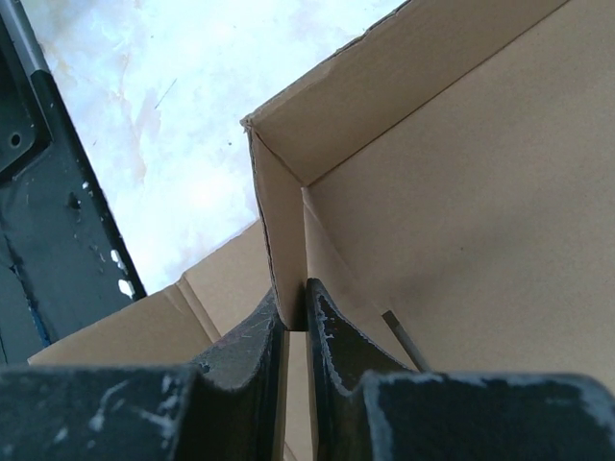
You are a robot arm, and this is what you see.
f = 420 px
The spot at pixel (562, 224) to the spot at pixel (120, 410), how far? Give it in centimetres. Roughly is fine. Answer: about 16 centimetres
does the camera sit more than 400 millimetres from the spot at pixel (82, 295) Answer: no
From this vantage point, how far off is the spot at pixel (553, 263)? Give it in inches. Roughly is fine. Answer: about 6 inches
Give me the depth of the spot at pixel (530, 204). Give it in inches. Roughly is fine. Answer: about 6 inches
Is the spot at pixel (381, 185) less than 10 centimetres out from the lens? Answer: no
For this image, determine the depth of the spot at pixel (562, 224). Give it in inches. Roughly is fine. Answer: about 6 inches
